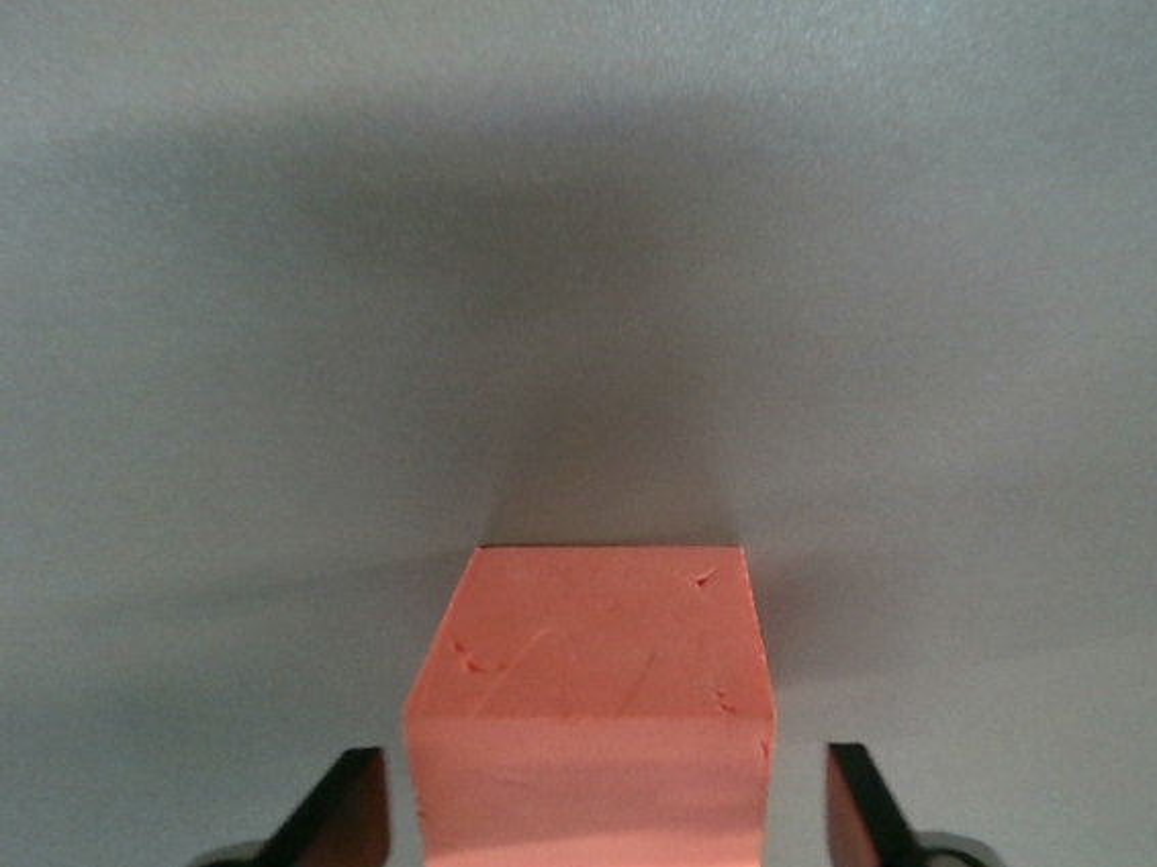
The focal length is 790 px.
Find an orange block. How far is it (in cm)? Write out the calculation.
Pixel: (593, 718)
Edge pixels: (409, 755), (769, 755)
Apparent size = 769 - 409 = 360 px
Actual size ≈ 6.0 cm
Distance from the camera = focal length · actual size / apparent size = 790 · 6.0 / 360 = 13.2 cm
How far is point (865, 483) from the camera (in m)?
0.177
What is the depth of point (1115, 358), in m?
0.165
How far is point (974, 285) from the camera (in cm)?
15.8
